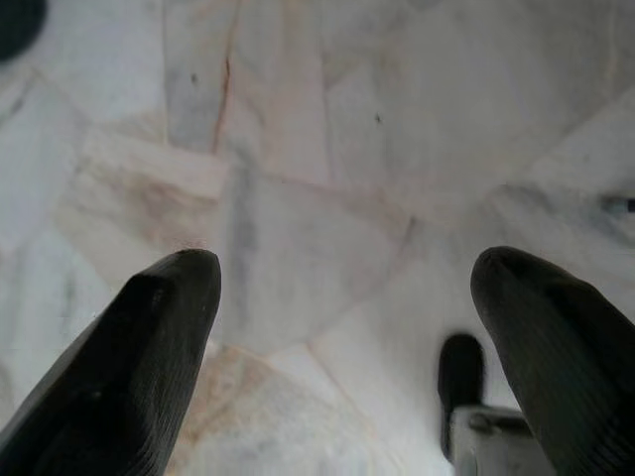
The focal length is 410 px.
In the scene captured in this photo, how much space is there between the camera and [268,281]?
728 millimetres

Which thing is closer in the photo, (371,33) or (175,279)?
(175,279)

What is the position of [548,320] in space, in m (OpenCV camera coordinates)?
(0.039, 0.014, 0.070)

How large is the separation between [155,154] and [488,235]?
65.2 cm

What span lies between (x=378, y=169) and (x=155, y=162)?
0.449m

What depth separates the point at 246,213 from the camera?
2.469 feet

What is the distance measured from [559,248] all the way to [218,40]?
74.5 cm

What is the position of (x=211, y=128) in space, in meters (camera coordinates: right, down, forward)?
(-0.215, -0.215, 0.797)

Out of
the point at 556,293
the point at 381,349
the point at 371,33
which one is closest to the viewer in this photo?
the point at 556,293

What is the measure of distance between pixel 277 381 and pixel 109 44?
2.574 ft

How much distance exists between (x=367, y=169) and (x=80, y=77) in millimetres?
662

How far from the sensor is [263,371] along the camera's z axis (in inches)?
27.95

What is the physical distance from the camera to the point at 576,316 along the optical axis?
0.215 ft

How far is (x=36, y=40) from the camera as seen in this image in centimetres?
90.0

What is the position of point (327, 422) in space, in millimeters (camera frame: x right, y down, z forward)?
(11, 311, 681)

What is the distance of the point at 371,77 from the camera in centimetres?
75.4

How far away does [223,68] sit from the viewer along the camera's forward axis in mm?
812

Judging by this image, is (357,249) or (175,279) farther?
(357,249)

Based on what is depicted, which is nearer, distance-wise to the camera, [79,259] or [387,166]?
[387,166]

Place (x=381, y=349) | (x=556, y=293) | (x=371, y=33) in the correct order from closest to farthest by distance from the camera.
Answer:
(x=556, y=293) → (x=381, y=349) → (x=371, y=33)

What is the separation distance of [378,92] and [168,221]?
470 millimetres

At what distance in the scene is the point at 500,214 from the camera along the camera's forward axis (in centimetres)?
66.9

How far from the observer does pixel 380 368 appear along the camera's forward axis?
26.56 inches
